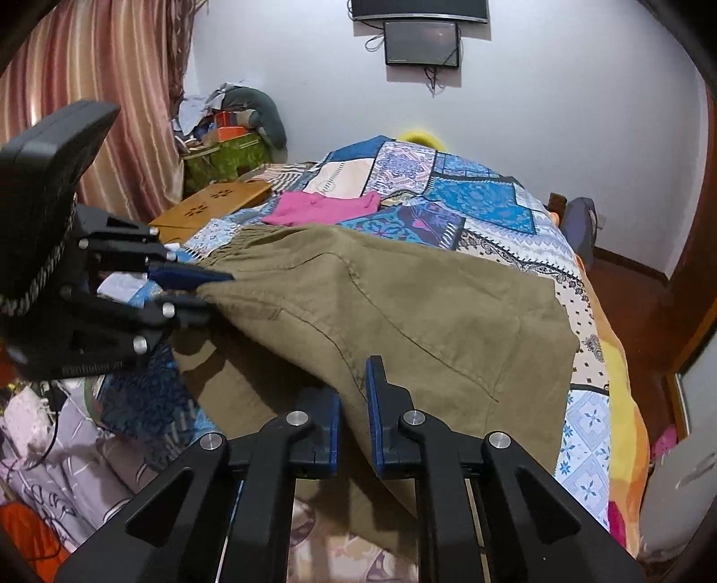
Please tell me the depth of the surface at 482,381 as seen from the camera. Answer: Depth: 175 millimetres.
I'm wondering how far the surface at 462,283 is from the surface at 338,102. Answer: Estimated: 1614 millimetres.
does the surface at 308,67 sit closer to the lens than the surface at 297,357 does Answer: Nope.
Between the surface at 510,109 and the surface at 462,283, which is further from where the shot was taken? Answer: The surface at 510,109 sits farther back.
